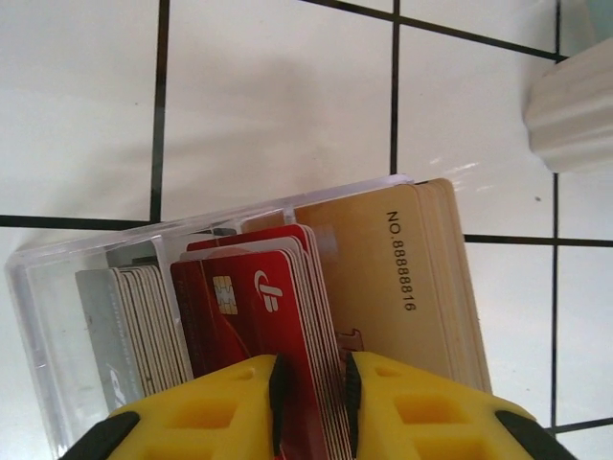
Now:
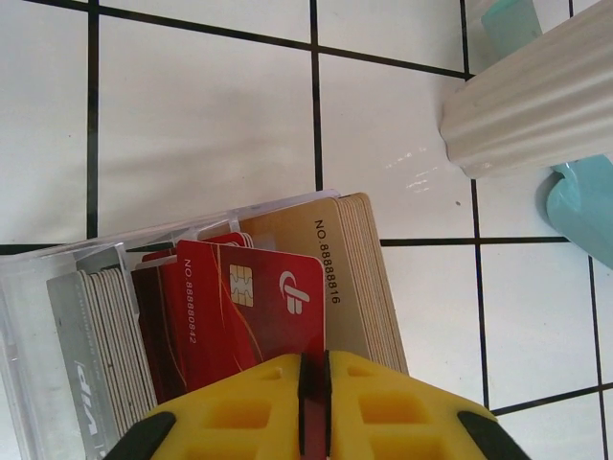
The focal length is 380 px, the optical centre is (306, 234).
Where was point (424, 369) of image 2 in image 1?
[489, 377]
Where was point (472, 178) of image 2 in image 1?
[555, 172]
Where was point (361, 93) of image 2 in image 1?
[440, 72]
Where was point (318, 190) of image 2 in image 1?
[392, 174]
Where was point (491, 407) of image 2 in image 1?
[558, 423]
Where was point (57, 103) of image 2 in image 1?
[124, 70]
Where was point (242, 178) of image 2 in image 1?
[310, 160]
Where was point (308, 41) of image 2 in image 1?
[388, 10]
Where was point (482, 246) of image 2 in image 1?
[560, 248]
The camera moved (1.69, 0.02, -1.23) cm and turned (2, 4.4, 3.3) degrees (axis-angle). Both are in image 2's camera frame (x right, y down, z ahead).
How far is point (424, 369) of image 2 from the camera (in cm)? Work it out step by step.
Same point in image 1: (489, 377)
Lens distortion: small
Corrected for the turn = (489, 377) rotated by (-2, -4.4, -3.3) degrees = (464, 377)
Parallax in x = 464 - 424 = 40 px
Pixels from centre = 464 - 306 = 158 px
Depth = (focal length * move right - pixels from centre * move ahead) / parallax = (380 * 1.69 - 158 * (-1.23)) / 40 = (642.2 - (-194.34)) / 40 = 836.54 / 40 = 20.9 cm
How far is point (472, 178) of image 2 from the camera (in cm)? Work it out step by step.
Same point in image 1: (555, 172)
Lens distortion: small
Corrected for the turn = (555, 172) rotated by (-2, -4.4, -3.3) degrees = (511, 175)
Parallax in x = 511 - 472 = 39 px
Pixels from centre = 511 - 306 = 205 px
Depth = (focal length * move right - pixels from centre * move ahead) / parallax = (380 * 1.69 - 205 * (-1.23)) / 39 = (642.2 - (-252.15)) / 39 = 894.35 / 39 = 22.9 cm
